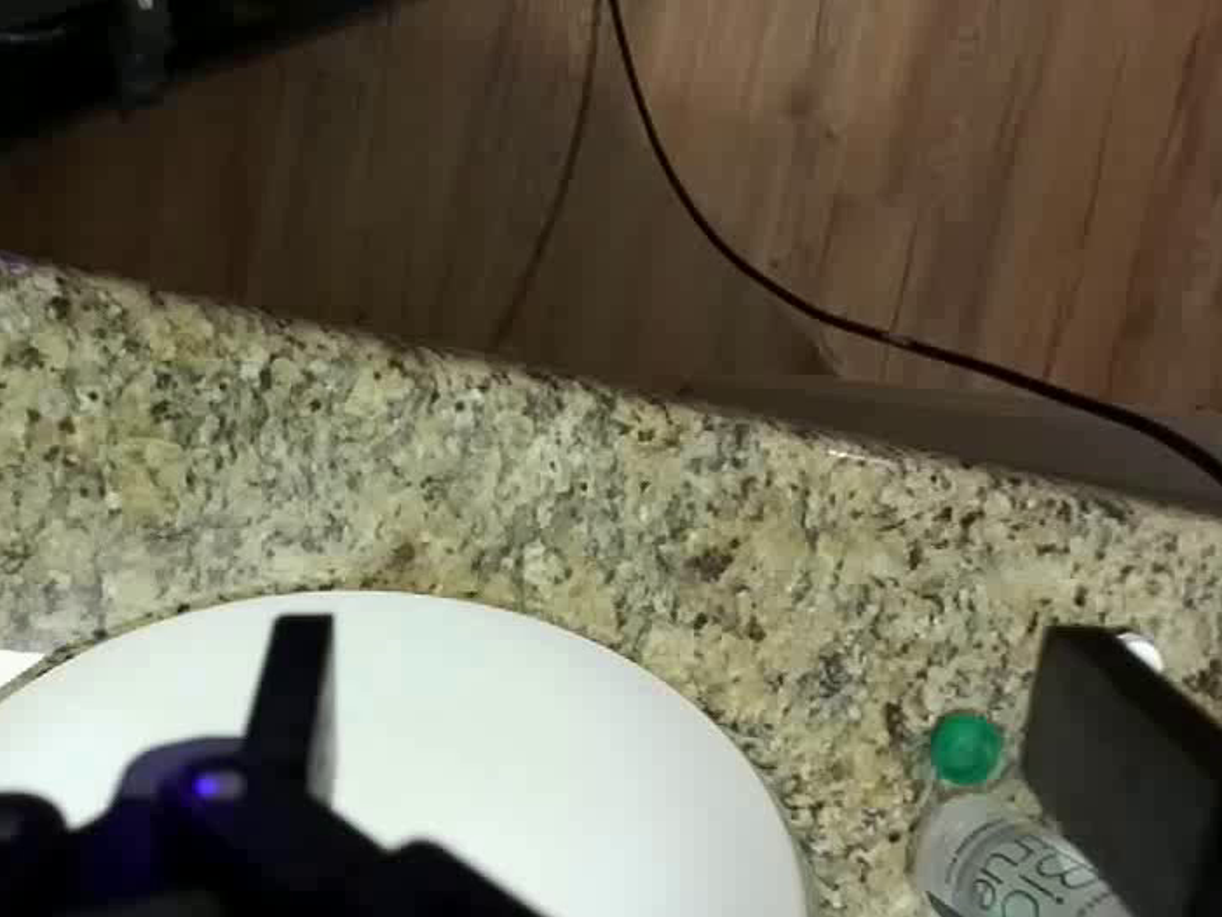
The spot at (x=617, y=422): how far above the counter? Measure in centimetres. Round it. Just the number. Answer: 0
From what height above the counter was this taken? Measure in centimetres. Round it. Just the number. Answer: 50
